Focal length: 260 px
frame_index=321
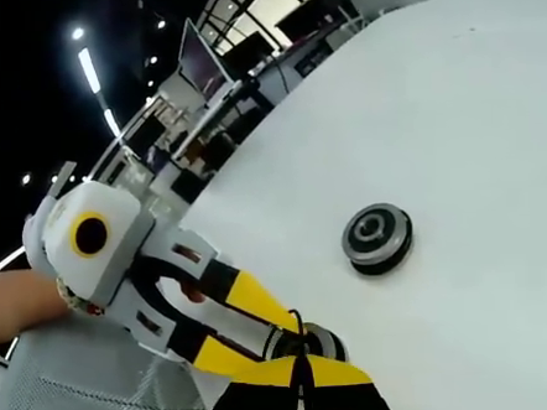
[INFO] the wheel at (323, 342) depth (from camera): 119 millimeters
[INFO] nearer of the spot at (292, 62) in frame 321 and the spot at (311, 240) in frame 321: the spot at (311, 240) in frame 321
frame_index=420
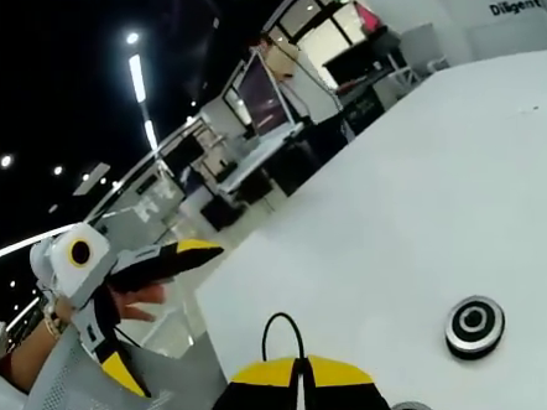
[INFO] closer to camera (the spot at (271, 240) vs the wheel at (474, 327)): the wheel at (474, 327)
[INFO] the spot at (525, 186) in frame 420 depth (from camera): 178 millimeters
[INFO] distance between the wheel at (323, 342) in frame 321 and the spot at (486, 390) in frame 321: 87 millimeters
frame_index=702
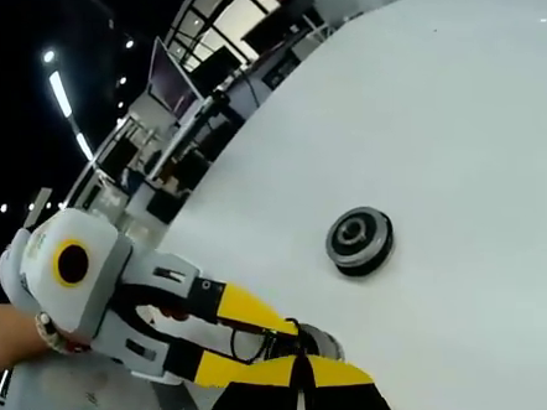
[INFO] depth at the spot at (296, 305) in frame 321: 177 millimeters
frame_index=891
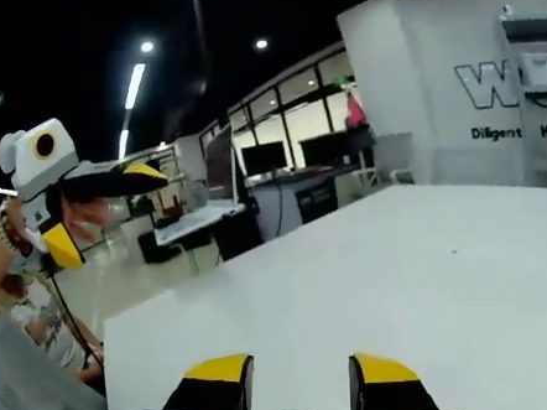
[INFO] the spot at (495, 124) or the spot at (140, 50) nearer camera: the spot at (495, 124)
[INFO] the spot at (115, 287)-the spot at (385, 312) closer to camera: the spot at (385, 312)
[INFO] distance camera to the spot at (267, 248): 686 millimeters
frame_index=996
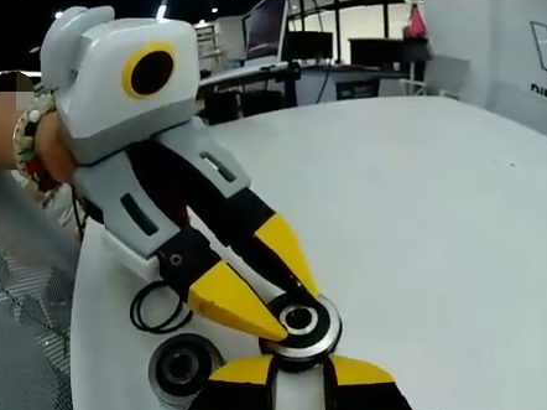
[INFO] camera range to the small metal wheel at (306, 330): 117 millimeters
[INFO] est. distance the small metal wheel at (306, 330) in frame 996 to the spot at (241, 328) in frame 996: 32 millimeters
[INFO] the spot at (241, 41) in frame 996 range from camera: 4340 millimeters
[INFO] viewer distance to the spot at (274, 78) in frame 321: 2000 millimeters
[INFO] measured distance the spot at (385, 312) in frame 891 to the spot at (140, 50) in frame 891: 3181 millimeters
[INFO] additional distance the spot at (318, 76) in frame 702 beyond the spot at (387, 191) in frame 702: 337 millimeters
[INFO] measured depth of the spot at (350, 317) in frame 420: 218 millimeters
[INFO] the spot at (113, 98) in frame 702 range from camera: 3767 millimeters
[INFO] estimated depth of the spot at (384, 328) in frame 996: 127 millimeters
